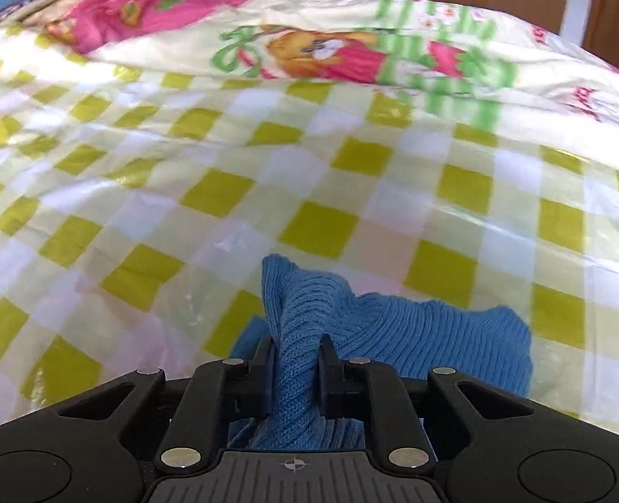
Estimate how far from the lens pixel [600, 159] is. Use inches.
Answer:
15.2
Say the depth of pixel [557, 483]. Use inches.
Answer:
1.7
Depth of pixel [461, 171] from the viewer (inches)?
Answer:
15.1
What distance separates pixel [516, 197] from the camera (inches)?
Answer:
14.2
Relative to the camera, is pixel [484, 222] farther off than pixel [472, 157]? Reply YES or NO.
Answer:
NO
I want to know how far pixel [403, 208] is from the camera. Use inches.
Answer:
13.8
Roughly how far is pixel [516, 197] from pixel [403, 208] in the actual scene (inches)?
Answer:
5.1
